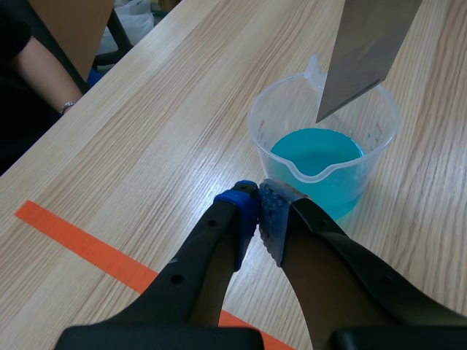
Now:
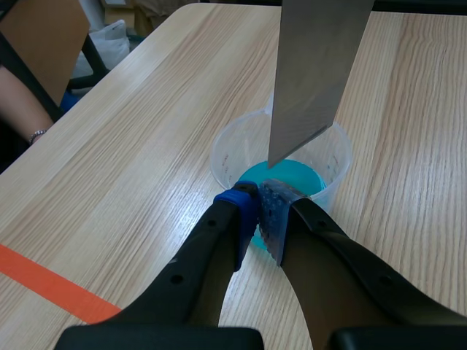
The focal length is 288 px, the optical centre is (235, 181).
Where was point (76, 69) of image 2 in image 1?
[101, 46]
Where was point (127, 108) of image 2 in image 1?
[157, 77]
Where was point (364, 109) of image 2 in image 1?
[405, 79]
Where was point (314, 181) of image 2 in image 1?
[351, 151]
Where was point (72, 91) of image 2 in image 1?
[97, 67]
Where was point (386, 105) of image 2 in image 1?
[430, 76]
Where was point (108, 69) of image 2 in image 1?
[132, 45]
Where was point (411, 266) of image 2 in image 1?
[453, 242]
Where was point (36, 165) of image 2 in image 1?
[69, 133]
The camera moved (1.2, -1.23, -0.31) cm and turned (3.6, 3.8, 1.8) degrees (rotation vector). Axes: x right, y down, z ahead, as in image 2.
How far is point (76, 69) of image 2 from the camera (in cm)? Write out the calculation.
Match in image 1: (101, 46)
Lens distortion: small
Corrected for the turn = (101, 46) rotated by (-3.6, -3.8, -1.8) degrees = (77, 68)
Shift in x = 77 - 76 = 1 px, too small to triangulate
Depth ≈ 163.0 cm
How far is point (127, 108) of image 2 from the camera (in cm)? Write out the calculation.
Match in image 1: (157, 77)
Lens distortion: small
Corrected for the turn = (157, 77) rotated by (-3.6, -3.8, -1.8) degrees = (135, 98)
Shift in y = 98 - 108 = -10 px
Pixels from centre = 98 - 181 = -83 px
Depth = (focal length · move down - pixels from centre · move ahead) / shift = (288 · (-1.23) - (-83) · (-0.31)) / (-10) = (-354.24 - 25.73) / (-10) = -379.97 / (-10) = 38.0 cm
